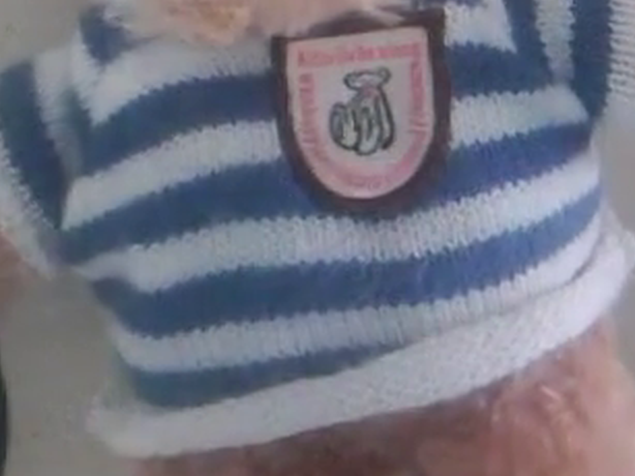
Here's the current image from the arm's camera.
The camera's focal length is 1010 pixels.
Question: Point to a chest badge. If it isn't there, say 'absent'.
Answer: (360, 108)

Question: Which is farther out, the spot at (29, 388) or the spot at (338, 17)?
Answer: The spot at (29, 388).

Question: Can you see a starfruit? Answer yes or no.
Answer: No.

